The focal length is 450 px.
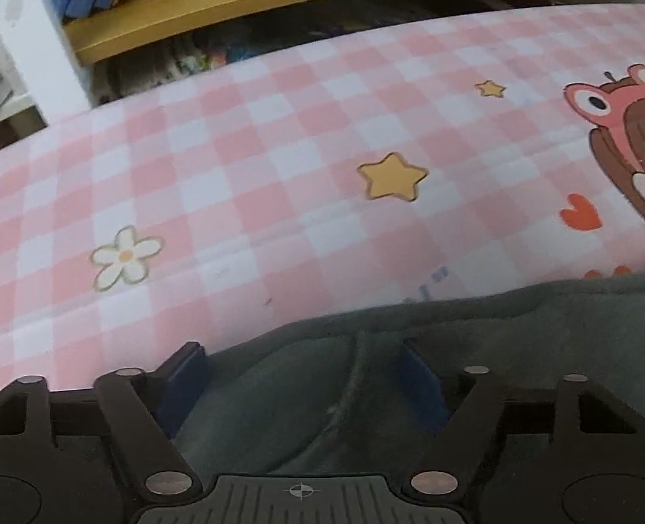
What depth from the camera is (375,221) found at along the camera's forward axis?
0.211 metres

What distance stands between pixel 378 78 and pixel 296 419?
0.221 metres

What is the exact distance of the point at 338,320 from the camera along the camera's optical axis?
6.36 inches

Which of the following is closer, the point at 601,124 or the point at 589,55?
the point at 601,124

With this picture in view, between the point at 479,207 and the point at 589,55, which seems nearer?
the point at 479,207

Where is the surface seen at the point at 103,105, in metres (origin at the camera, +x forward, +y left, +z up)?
(0.285, 0.157, 0.111)

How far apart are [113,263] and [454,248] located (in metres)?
0.163

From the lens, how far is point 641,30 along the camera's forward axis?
0.325 metres

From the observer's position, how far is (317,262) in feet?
0.656

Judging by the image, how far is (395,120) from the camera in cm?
25.1

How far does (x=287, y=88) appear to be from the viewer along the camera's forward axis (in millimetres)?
277

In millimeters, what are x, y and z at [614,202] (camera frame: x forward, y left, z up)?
(207, -158, 30)

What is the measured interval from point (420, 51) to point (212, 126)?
158 mm

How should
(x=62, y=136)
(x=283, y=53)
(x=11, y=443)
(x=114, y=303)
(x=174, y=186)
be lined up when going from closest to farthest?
(x=11, y=443) → (x=114, y=303) → (x=174, y=186) → (x=62, y=136) → (x=283, y=53)

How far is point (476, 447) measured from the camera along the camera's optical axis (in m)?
0.070

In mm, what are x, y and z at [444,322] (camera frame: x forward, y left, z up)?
(161, -45, -22)

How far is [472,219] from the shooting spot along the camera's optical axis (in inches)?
8.14

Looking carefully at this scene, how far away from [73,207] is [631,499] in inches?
10.65

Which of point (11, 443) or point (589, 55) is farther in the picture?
point (589, 55)

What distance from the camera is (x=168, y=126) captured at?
26.5cm

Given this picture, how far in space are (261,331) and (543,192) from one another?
0.513ft

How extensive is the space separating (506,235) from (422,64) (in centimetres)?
15.0

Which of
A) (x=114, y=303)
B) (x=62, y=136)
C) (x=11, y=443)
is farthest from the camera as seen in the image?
(x=62, y=136)
